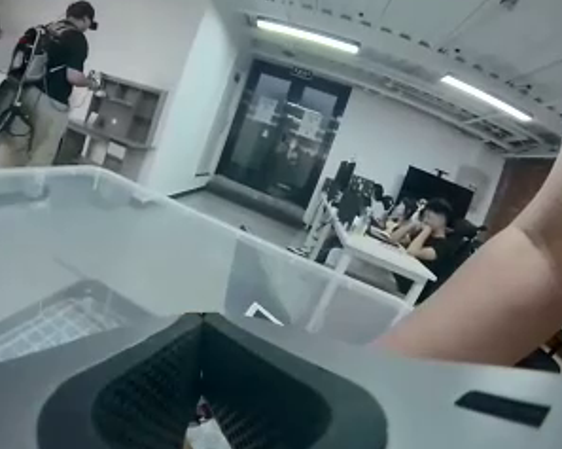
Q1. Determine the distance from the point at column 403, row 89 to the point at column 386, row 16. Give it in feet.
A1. ~5.1 feet

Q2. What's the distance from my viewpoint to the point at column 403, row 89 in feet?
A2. ~13.0 feet

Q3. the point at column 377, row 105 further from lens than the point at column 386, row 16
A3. yes

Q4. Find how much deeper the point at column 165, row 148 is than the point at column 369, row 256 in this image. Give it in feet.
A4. ~3.4 feet

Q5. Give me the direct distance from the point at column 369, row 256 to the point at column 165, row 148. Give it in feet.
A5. ~7.4 feet

